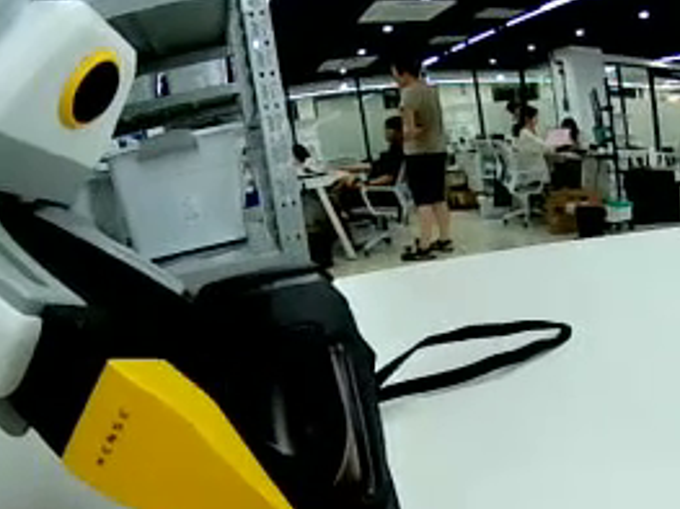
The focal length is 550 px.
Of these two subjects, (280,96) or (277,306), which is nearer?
(277,306)

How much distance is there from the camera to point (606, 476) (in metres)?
0.160

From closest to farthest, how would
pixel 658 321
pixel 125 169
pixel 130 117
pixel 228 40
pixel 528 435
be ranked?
pixel 528 435, pixel 658 321, pixel 125 169, pixel 228 40, pixel 130 117

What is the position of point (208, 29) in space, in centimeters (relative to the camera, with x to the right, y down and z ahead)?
(-29.9, -54.4, 119.4)

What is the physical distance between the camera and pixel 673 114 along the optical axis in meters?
5.242

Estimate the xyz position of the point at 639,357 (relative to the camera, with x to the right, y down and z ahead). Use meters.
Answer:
(0.156, 0.046, 0.251)

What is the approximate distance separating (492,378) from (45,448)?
0.236 m

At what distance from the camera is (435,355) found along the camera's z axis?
0.977 feet

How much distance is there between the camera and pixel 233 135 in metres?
1.120

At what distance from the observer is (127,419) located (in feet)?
0.320

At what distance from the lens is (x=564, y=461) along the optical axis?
174mm

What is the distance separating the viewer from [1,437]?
272 mm

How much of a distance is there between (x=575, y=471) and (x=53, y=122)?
0.208m

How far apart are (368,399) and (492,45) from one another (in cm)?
637.1

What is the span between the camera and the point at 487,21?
5.595 metres

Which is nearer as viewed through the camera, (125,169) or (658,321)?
(658,321)

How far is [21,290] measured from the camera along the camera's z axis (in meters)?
0.106

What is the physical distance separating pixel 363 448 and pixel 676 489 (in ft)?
0.378

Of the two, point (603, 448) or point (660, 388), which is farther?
point (660, 388)

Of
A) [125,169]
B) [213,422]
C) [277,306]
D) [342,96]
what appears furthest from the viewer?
[342,96]

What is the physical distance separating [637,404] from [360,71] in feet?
19.896

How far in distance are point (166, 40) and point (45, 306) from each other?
1.239 metres

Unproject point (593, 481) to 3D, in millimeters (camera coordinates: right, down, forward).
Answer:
(87, 73, 159)
